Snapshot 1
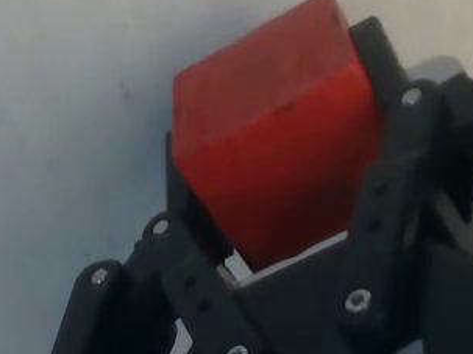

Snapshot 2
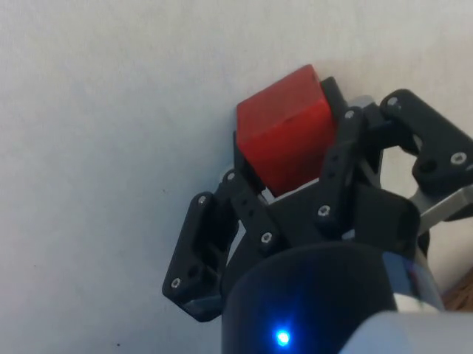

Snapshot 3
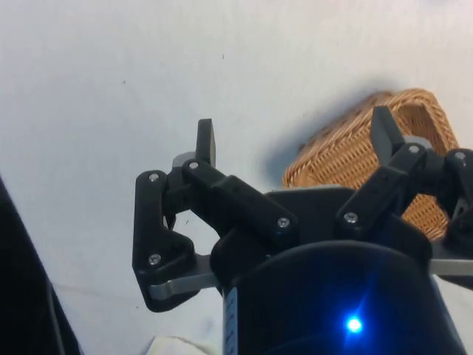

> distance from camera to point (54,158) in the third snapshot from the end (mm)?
324 millimeters.
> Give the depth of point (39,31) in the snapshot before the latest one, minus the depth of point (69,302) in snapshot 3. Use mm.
-499 millimeters.
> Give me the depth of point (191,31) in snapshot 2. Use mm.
242 millimeters.
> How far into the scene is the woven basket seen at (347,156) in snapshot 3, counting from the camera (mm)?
578 millimeters.
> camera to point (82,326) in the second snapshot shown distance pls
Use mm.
359 millimeters.
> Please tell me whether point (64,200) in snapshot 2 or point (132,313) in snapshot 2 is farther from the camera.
Point (132,313) in snapshot 2.
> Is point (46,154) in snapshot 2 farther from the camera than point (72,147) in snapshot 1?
Nope.
